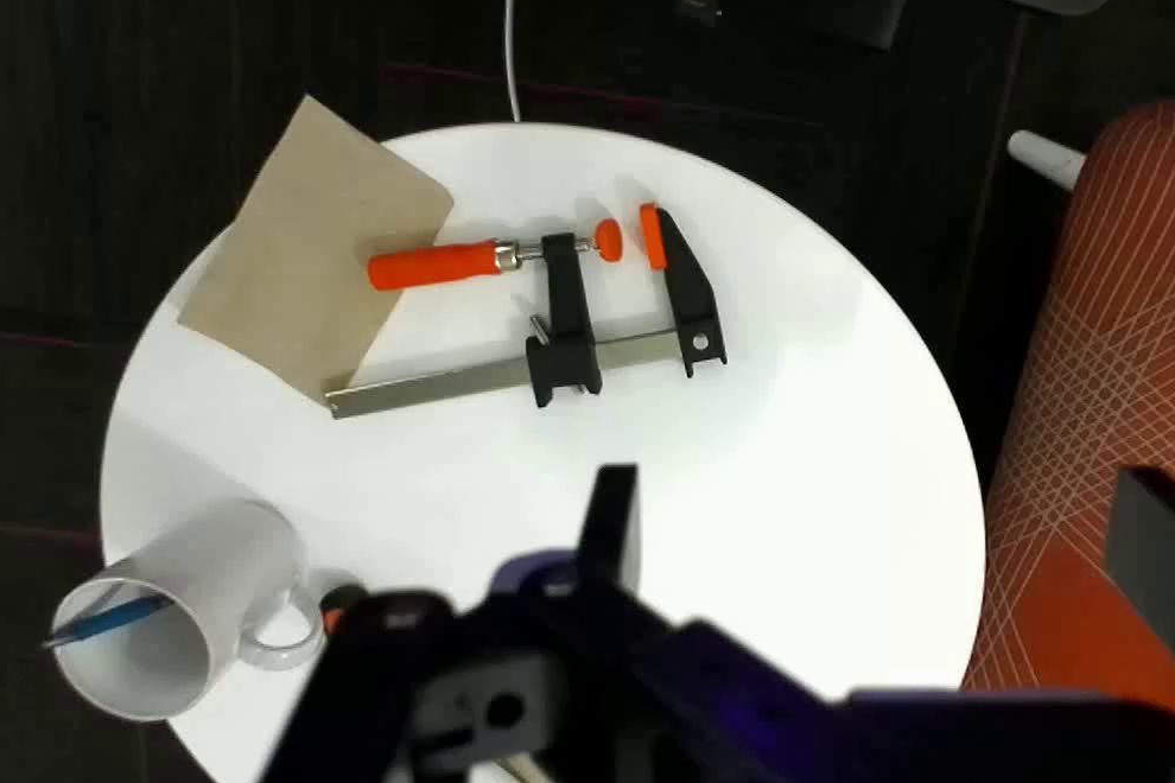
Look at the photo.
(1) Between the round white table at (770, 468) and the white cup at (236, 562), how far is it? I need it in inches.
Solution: 13.2 inches
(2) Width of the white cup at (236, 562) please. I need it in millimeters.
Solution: 85 millimeters
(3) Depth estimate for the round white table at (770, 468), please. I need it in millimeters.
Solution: 576 millimeters
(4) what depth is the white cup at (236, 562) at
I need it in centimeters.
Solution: 53.1 centimeters
